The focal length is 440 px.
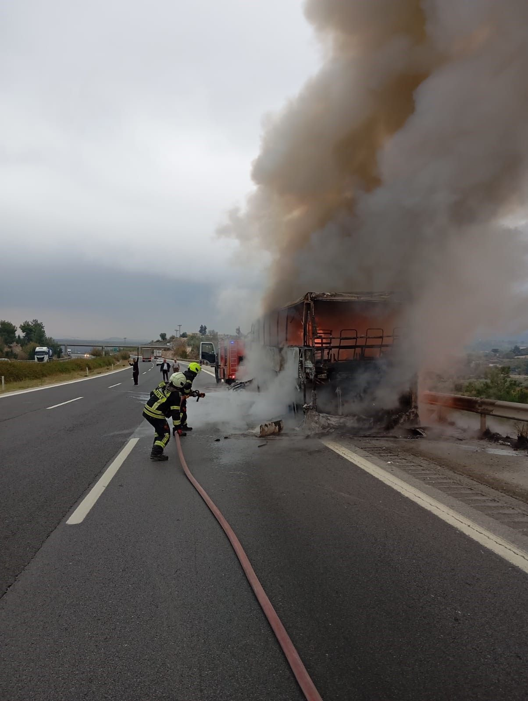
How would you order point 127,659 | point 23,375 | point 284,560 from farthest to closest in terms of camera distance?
point 23,375, point 284,560, point 127,659

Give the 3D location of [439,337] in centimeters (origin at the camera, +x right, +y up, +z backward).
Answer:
(305, 22, -761)

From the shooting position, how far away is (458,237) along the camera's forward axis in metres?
7.88

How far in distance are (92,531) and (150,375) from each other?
26.2m

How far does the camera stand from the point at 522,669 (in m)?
1.90

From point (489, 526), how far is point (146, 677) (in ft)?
9.06

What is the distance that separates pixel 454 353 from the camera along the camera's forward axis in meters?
7.75

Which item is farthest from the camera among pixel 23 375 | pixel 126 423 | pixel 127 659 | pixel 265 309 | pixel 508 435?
pixel 23 375

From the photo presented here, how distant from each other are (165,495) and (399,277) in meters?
6.40

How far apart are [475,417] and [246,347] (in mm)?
7805

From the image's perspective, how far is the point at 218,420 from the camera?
9.04m

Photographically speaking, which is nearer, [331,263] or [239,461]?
[239,461]

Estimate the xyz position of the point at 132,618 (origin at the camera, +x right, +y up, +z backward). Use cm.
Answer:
(-68, -139, -227)

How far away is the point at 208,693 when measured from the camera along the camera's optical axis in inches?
70.0

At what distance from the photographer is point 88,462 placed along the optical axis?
5.66 m

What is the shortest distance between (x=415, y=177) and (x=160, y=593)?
330 inches

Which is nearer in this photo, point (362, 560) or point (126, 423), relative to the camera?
point (362, 560)

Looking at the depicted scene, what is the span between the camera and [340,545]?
10.2 feet

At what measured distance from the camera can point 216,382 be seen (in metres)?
20.2

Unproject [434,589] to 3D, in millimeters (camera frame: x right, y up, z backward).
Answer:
(989, -1385, -2535)

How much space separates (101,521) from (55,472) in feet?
6.35

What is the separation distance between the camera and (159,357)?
60.9 meters

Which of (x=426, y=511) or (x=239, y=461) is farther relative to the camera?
(x=239, y=461)
